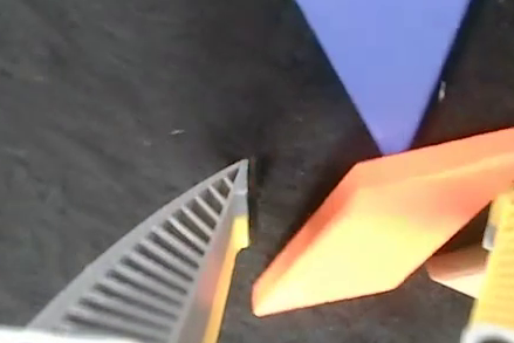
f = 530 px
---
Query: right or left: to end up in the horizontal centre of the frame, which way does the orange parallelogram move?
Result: left
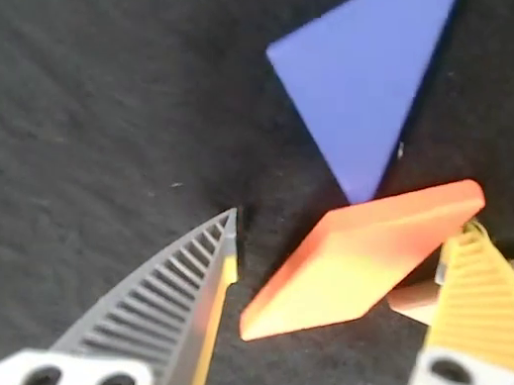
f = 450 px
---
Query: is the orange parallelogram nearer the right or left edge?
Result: right
